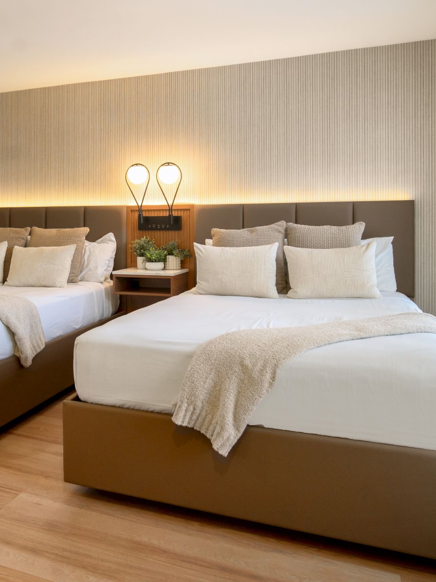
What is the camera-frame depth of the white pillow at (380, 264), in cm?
359.6
